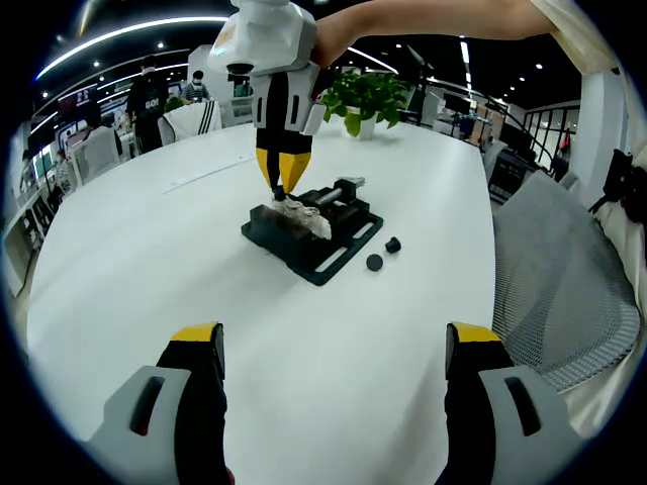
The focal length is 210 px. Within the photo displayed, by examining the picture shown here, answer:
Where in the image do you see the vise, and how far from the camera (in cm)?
[329, 258], 23.7 cm

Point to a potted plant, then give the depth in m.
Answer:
(369, 96), 0.643 m

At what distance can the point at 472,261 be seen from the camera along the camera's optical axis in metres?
0.25

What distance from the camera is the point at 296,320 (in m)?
0.17

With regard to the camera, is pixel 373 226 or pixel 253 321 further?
pixel 373 226

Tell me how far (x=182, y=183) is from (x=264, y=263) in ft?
1.09

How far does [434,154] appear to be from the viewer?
76.7cm

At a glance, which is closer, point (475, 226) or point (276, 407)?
point (276, 407)

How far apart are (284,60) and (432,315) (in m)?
0.26

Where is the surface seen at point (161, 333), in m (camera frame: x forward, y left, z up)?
(0.134, 0.156, -0.092)

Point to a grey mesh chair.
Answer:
(566, 274)

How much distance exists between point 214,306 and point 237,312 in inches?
0.96

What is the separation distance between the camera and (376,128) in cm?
109.4

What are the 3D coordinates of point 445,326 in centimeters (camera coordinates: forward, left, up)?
(17.2, -11.1, -9.0)

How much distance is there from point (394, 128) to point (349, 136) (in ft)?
2.10

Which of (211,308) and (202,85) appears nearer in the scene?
(211,308)

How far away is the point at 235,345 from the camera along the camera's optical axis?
0.476 feet

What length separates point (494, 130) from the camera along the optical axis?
351.1 cm

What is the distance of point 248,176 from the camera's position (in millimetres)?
411

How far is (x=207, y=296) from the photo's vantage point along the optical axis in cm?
17.9
